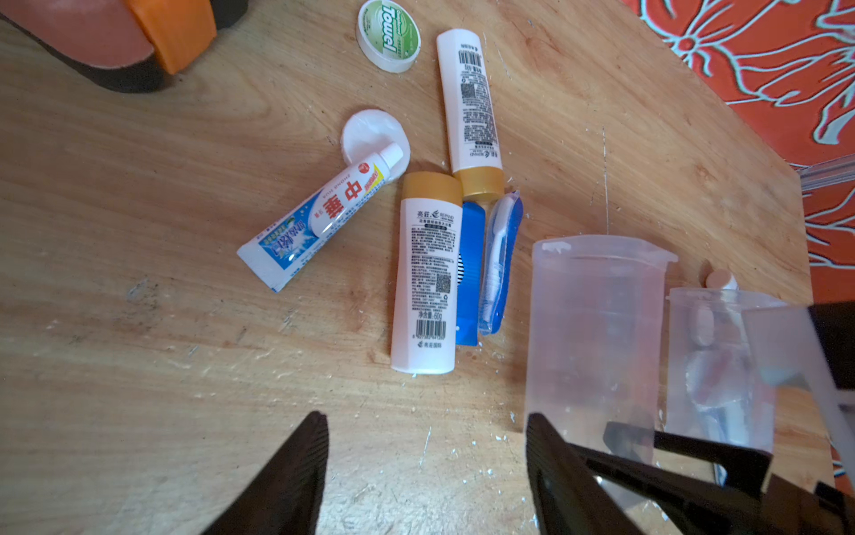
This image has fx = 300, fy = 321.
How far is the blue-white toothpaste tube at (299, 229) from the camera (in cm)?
16.1
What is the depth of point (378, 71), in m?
0.21
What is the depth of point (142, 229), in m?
0.14
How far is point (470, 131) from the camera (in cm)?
21.6
